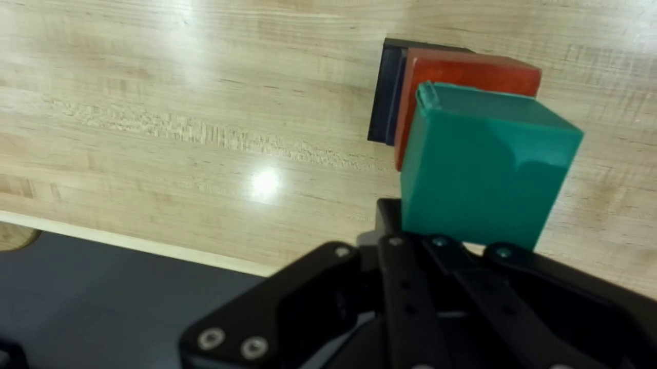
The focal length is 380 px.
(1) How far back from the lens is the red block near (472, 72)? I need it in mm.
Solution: 147 mm.
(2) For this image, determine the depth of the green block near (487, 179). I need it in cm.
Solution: Its depth is about 12.1 cm.
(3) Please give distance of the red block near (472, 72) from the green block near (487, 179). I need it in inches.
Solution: The distance is about 2.0 in.
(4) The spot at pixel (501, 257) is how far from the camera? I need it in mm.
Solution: It's 118 mm away.
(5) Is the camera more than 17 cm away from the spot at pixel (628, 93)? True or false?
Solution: True
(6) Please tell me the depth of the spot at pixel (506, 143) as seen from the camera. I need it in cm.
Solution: Maybe 11.6 cm.
